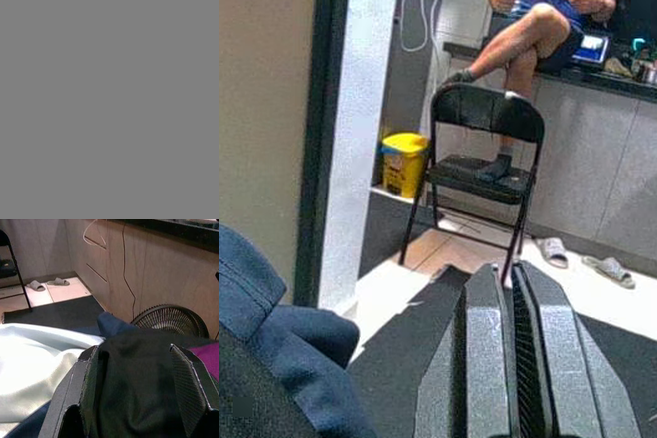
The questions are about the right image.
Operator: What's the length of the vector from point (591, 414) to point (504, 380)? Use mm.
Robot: Roughly 13 mm.
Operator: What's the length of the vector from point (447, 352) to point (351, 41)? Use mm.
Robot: Roughly 1038 mm.
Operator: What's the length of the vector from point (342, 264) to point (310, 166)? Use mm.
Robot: Roughly 304 mm.
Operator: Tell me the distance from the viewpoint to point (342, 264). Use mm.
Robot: Somewhere near 1261 mm.
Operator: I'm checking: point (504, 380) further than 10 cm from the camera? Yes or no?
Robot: No
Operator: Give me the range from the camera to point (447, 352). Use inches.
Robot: 3.2 in or so.
